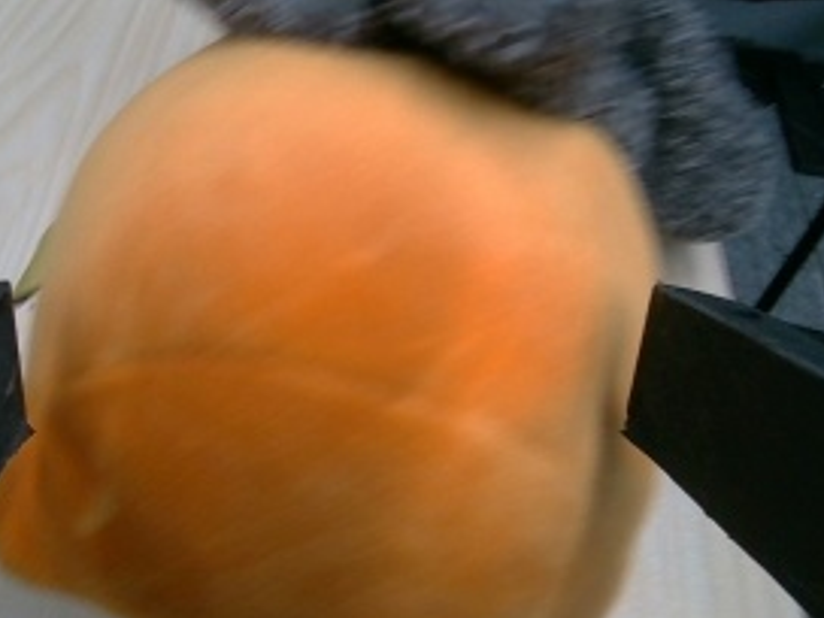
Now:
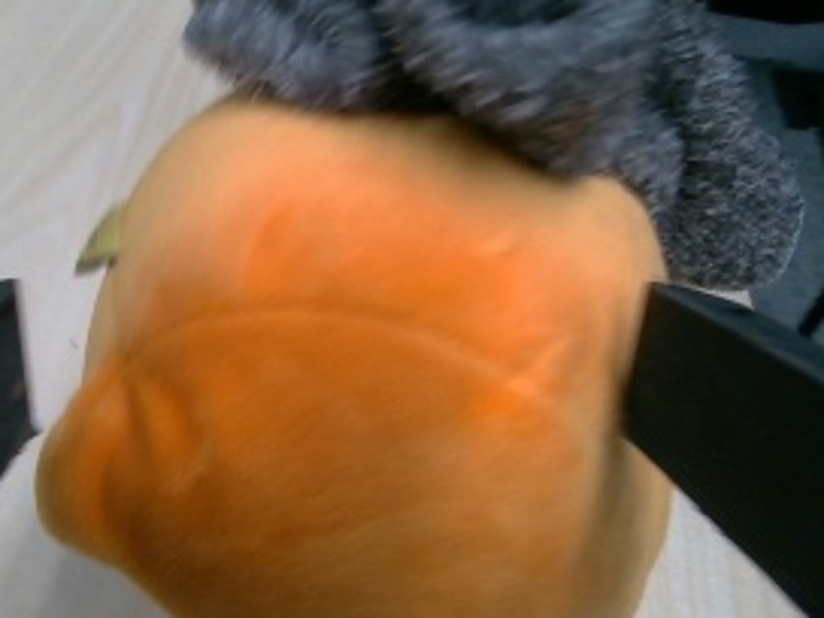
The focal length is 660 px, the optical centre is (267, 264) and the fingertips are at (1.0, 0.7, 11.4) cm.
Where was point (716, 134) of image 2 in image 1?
[690, 89]
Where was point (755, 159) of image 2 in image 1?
[729, 111]
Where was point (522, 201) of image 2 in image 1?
[509, 142]
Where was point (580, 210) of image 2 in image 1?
[567, 158]
